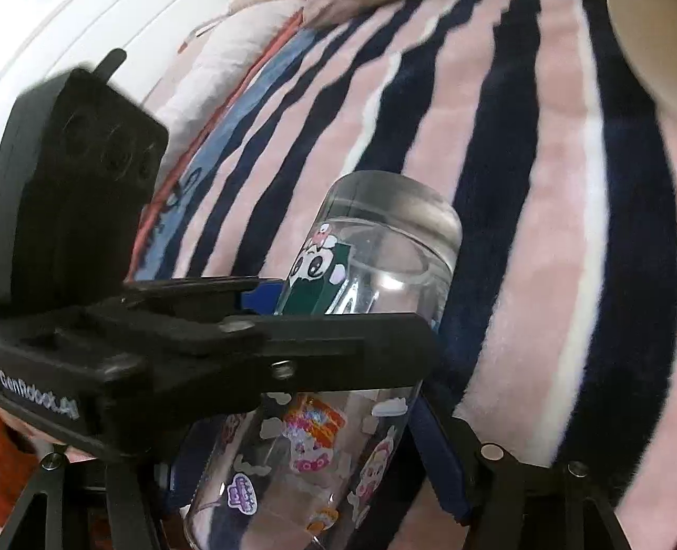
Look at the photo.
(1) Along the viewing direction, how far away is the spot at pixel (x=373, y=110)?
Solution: 19.1 cm
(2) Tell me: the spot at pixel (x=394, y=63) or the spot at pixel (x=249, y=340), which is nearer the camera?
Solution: the spot at pixel (x=249, y=340)
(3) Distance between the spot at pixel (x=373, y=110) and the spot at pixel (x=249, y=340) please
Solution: 18.3 cm
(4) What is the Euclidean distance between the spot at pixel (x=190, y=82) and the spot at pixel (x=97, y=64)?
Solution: 47.7 cm
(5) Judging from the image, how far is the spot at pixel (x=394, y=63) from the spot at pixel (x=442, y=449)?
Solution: 23.9 cm
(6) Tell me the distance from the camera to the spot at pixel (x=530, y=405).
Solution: 8.4 cm
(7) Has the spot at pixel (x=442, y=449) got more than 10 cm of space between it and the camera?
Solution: no
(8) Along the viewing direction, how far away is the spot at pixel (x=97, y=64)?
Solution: 50.0 cm
